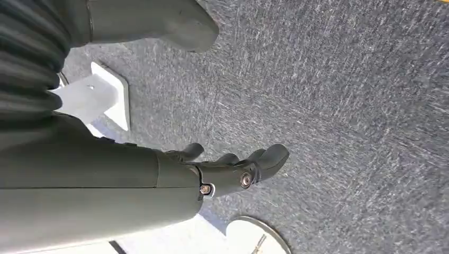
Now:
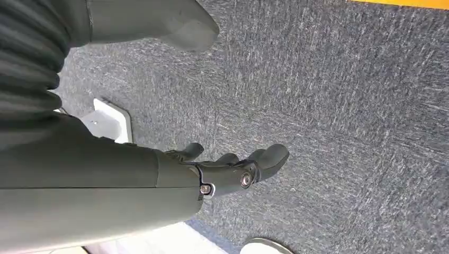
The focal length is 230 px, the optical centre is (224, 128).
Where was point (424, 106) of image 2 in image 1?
[430, 107]
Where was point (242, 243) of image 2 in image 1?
[230, 219]
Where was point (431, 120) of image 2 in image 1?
[434, 123]
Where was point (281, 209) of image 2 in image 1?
[271, 192]
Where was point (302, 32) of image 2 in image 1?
[317, 15]
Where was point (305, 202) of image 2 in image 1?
[296, 188]
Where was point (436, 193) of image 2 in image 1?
[424, 193]
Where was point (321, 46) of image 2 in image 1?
[335, 32]
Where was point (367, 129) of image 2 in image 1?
[368, 124]
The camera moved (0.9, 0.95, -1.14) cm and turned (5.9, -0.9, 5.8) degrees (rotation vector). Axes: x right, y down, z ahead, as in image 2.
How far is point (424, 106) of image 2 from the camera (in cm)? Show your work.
In image 1: (430, 107)
Lens distortion: small
Corrected for the turn = (430, 107) rotated by (-5.9, 0.9, -5.8) degrees = (433, 110)
Parallax in x = 433 - 424 = 9 px, too small to triangulate
Depth ≈ 49.8 cm
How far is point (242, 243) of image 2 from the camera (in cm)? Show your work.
In image 1: (230, 219)
Lens distortion: small
Corrected for the turn = (230, 219) rotated by (-5.9, 0.9, -5.8) degrees = (245, 246)
Parallax in x = 245 - 242 = 3 px, too small to triangulate
Depth ≈ 107.2 cm
